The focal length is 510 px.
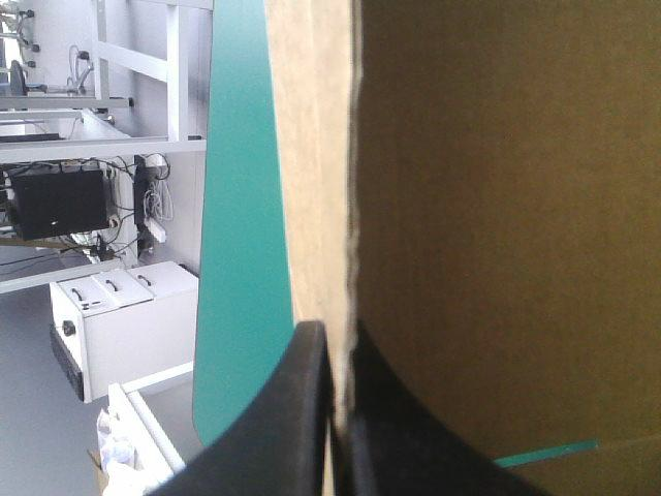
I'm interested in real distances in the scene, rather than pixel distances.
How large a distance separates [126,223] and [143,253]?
0.763ft

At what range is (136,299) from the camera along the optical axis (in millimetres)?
2393

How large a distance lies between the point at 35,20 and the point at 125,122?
1698 mm

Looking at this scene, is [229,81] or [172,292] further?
[172,292]

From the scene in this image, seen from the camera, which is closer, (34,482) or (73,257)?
(34,482)

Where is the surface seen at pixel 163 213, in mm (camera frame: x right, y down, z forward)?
(-988, -56, 3109)

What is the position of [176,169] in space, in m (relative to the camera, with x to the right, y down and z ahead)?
(-0.850, -0.297, 2.894)

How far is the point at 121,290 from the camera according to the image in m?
2.484

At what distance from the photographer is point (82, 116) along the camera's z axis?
3221mm

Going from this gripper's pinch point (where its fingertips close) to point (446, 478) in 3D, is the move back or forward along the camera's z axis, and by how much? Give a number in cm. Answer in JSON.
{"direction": "back", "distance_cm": 6.0}

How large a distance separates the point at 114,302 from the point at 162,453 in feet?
2.778

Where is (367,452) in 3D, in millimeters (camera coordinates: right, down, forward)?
(5, 30, 68)

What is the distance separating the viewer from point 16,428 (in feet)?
9.275

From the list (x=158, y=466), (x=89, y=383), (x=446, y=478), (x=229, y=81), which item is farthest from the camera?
(x=89, y=383)

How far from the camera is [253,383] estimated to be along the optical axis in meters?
0.559

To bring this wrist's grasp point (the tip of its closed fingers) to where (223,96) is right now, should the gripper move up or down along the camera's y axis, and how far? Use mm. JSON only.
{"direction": "up", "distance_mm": 157}

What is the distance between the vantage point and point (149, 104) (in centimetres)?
277.9

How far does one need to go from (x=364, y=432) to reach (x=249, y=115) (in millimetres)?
432

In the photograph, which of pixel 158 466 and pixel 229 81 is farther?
pixel 158 466

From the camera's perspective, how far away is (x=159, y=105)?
105.16 inches

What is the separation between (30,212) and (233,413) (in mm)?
2730

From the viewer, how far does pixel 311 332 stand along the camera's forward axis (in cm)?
10.8

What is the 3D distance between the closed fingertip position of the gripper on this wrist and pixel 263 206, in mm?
370

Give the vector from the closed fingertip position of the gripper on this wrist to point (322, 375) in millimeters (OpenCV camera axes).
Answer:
(-2, -3, -25)

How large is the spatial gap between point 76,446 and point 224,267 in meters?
2.749

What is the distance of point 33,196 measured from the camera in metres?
2.848

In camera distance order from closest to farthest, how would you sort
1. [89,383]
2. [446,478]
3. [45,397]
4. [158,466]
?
[446,478], [158,466], [89,383], [45,397]
